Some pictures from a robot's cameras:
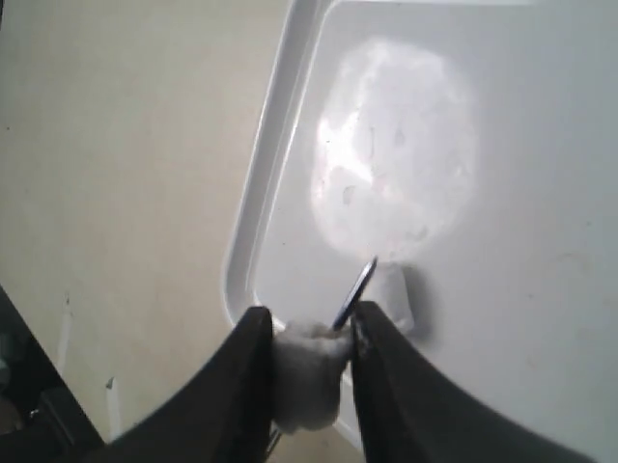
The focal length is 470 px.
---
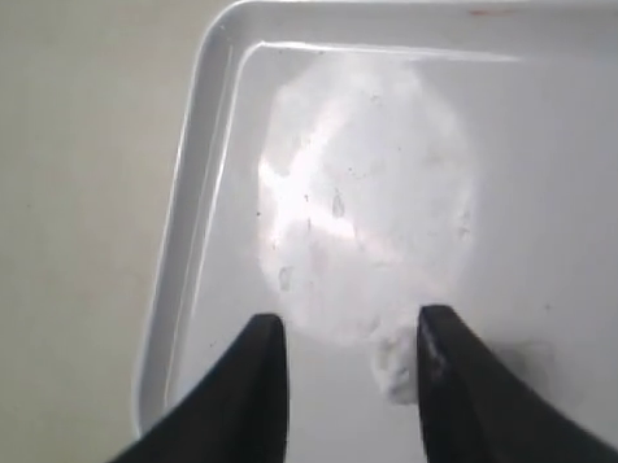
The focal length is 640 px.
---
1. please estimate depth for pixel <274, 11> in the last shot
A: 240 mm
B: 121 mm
A
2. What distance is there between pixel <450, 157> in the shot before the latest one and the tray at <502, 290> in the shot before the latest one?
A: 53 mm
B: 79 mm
A
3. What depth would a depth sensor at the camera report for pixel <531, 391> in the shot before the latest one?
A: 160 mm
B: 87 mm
A
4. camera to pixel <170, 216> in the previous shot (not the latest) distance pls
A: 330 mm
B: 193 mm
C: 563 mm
A
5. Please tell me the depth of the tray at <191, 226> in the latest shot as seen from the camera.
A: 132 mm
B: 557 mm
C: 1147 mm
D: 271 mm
D
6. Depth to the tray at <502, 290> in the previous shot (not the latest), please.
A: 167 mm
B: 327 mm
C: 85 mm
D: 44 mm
A
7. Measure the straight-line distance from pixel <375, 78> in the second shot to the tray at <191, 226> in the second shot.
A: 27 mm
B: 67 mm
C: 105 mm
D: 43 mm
C
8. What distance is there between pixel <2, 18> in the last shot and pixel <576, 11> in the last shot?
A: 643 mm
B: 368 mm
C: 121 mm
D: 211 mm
B
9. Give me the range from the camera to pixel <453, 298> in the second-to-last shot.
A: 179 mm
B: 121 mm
A
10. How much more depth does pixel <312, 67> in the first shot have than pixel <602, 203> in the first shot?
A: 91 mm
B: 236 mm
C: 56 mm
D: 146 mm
A
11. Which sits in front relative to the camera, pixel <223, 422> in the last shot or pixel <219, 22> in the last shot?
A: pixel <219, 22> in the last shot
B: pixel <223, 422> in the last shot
B
